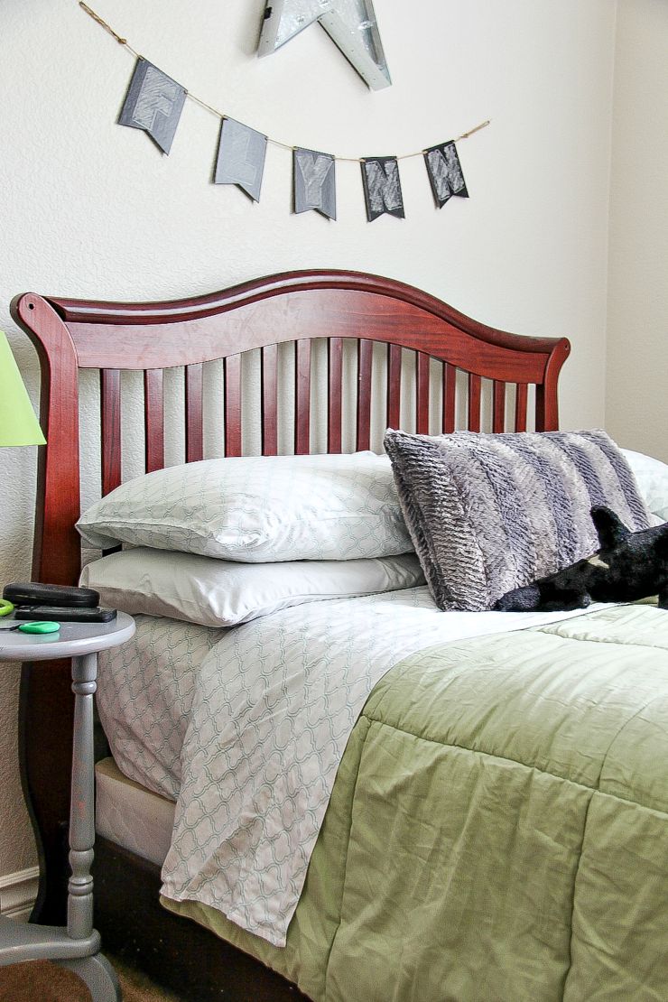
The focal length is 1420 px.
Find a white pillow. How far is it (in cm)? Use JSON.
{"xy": [234, 583], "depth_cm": 237.4}
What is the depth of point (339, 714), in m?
2.129
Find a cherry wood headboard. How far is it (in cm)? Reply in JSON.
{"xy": [227, 340], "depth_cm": 282.5}
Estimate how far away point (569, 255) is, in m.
3.900
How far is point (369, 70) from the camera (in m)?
3.176
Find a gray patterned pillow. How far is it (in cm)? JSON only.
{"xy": [506, 505], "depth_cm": 254.7}
